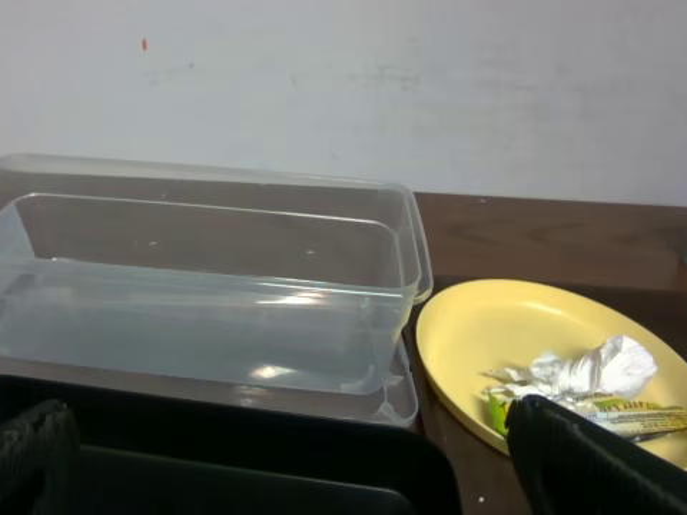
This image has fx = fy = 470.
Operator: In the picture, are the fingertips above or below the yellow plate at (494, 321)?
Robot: below
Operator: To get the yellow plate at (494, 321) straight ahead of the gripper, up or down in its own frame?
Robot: down
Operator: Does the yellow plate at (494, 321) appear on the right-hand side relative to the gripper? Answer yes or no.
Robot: yes
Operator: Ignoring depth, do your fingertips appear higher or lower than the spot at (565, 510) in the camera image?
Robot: higher
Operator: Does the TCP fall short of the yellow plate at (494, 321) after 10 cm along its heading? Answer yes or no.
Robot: yes
